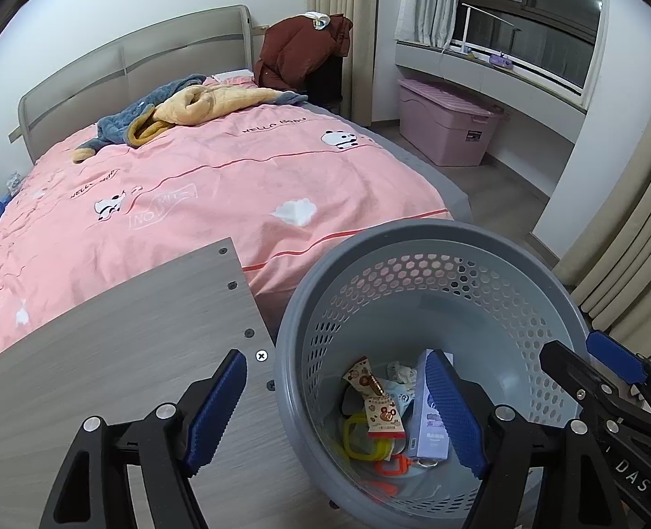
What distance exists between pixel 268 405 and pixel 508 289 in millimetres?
250

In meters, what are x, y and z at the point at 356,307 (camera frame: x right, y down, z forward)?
(0.032, 0.044, 0.284)

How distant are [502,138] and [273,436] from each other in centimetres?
218.2

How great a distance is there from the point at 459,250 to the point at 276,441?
0.23 meters

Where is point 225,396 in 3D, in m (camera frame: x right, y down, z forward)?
(-0.036, 0.046, 0.088)

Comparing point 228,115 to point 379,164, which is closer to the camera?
point 379,164

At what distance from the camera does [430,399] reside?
306mm

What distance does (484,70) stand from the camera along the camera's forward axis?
113.9cm

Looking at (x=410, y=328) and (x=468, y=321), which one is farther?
(x=410, y=328)

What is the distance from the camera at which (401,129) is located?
6.332ft

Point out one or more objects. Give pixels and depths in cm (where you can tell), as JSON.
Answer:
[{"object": "yellow ring", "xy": [362, 438]}, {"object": "pink storage box", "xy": [449, 122], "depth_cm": 139.1}, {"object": "grey wooden board", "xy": [106, 342], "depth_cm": 19.2}, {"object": "purple carton", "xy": [431, 415]}, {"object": "crumpled white tissue", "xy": [294, 212], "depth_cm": 43.0}, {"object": "pink bed", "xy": [197, 182], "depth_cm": 43.9}]

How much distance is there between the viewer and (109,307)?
0.708 feet

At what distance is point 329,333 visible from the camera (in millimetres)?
256

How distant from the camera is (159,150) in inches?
25.98

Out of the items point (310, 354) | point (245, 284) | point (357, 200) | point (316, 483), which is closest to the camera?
point (316, 483)

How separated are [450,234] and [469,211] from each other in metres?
0.40

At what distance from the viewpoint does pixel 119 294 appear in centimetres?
22.7

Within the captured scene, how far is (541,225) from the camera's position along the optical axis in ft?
3.52
